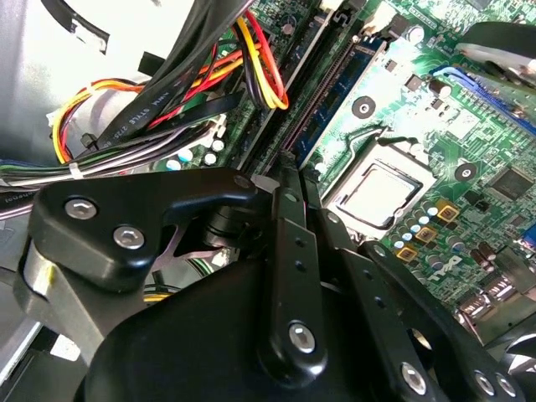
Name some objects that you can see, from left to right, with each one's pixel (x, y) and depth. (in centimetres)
1. black cable bundle: [207, 20]; 8.8 cm
2. yellow and red wire: [265, 69]; 10.1 cm
3. blue RAM stick: [362, 54]; 14.7 cm
4. green motherboard: [480, 162]; 18.5 cm

